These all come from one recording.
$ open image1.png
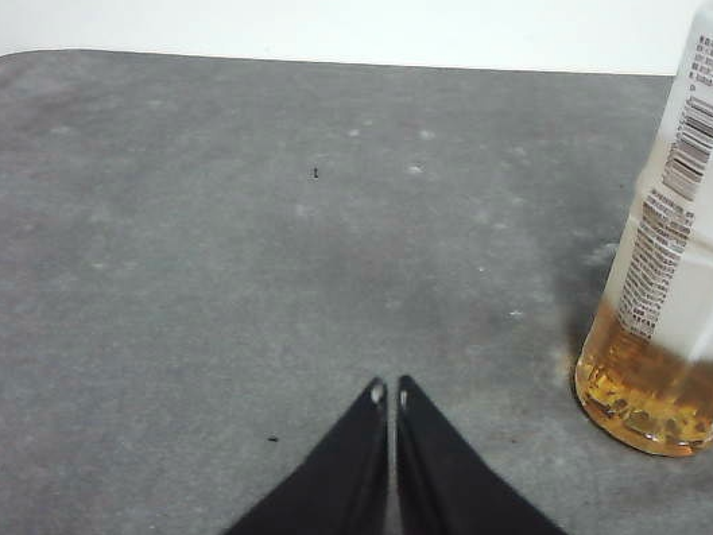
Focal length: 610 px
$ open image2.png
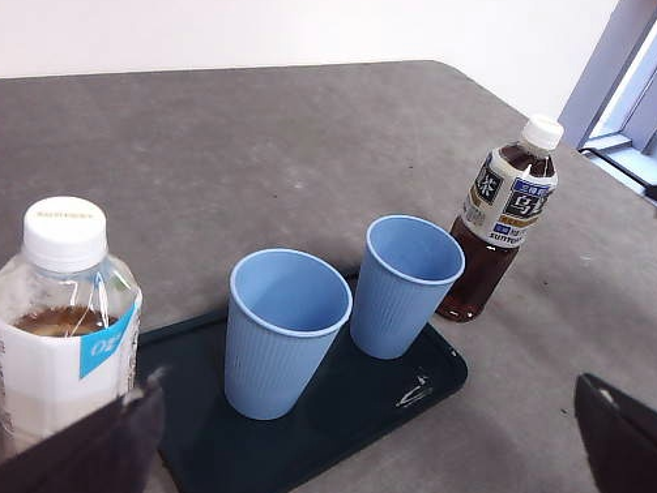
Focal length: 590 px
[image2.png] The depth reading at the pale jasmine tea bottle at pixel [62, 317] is twenty-five centimetres.
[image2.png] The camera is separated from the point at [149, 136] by seventy centimetres.
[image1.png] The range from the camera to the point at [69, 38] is sixty-seven centimetres.
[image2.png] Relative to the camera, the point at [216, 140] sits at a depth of seventy-three centimetres.
